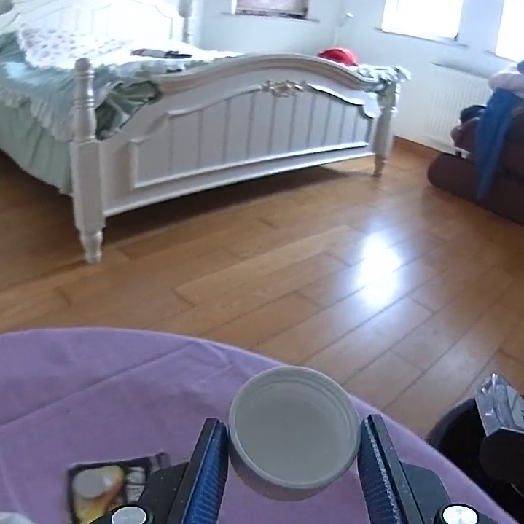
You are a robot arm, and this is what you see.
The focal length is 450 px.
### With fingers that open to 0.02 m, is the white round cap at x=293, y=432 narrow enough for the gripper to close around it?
Nope.

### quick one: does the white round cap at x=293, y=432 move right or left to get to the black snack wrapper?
Left.

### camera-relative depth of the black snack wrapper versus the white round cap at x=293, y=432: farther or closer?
Farther.

